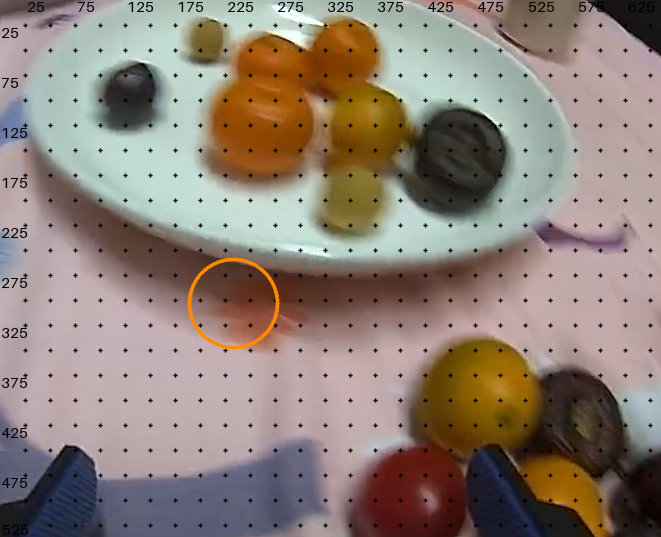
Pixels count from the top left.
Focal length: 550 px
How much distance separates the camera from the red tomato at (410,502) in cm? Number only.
12.5

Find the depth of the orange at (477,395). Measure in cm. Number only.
14.1

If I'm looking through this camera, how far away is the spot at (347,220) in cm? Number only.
20.1

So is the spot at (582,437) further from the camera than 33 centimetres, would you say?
nope

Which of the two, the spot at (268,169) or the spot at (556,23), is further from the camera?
spot at (556,23)

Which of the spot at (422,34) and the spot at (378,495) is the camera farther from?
spot at (422,34)

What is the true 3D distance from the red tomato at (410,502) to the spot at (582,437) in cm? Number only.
6.4

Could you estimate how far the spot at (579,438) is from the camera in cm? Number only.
15.1

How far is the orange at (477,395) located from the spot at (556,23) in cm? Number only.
34.8

